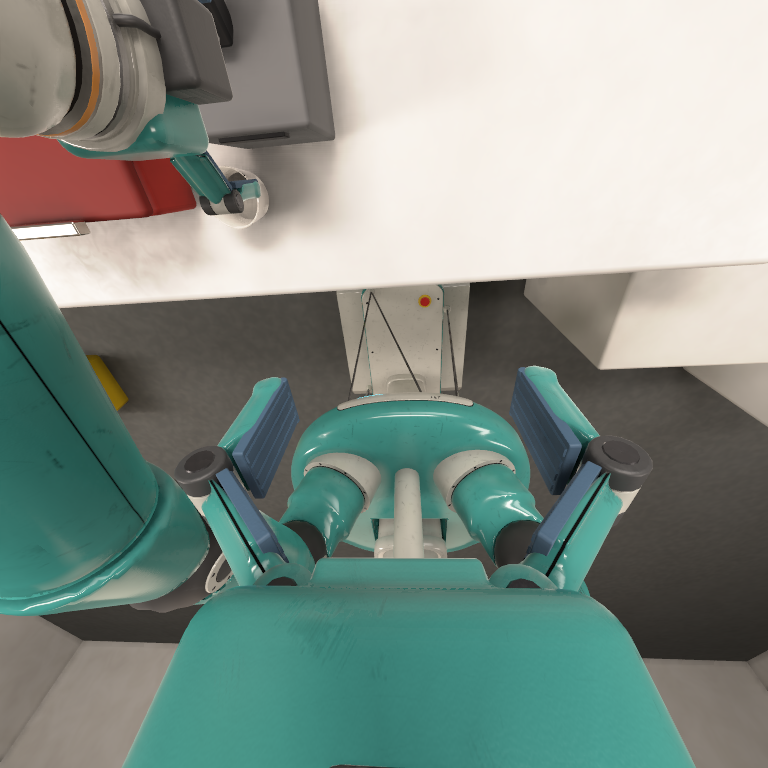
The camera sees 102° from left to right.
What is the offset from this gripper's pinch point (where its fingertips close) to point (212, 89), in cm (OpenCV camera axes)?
(-8.6, -14.0, 0.5)

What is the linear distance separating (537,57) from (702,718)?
5.88 m

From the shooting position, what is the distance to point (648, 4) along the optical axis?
34.1 centimetres

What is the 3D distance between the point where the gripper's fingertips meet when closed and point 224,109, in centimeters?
34.8

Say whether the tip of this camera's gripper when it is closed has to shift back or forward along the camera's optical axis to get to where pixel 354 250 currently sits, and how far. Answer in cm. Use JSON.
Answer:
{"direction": "forward", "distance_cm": 36.4}

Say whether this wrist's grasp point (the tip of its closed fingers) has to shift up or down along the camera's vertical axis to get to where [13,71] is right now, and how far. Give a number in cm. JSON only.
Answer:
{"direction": "up", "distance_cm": 8.8}

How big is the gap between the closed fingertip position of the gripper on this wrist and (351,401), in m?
0.50

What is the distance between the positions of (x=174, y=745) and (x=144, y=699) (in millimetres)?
6036

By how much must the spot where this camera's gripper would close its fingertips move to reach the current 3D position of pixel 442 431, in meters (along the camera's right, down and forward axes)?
(0.103, 0.085, 0.442)

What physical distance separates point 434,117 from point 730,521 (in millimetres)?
3154

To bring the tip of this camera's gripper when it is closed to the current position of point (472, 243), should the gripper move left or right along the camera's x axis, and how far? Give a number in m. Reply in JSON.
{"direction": "right", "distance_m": 0.133}

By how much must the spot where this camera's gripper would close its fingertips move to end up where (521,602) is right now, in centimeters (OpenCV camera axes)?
(1.4, 3.0, -8.8)

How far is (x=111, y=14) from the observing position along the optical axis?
0.11m

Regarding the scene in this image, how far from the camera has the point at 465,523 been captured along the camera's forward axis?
55.5cm

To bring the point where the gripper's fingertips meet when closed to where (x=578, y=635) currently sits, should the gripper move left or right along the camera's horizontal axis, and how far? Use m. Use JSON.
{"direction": "right", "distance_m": 0.020}

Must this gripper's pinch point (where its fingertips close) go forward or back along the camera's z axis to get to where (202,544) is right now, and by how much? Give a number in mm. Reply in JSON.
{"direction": "forward", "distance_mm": 66}

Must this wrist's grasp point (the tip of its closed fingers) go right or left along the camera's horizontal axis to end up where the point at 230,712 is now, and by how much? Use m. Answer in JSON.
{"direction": "left", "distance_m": 0.027}

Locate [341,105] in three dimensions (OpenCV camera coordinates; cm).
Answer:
(-5.5, -36.3, 40.0)

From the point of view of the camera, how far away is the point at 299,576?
0.212 ft

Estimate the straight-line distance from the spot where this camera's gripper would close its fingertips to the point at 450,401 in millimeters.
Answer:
477
